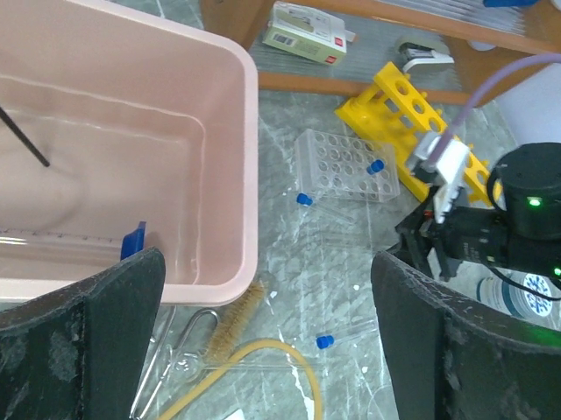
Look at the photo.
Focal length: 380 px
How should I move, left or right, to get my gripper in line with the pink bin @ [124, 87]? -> Left!
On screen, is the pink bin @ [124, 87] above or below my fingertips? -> In the picture, the pink bin @ [124, 87] is above the fingertips.
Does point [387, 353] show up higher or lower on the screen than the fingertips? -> Point [387, 353] is lower in the image.
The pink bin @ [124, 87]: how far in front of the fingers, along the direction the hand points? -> The pink bin @ [124, 87] is 22.5 cm ahead.
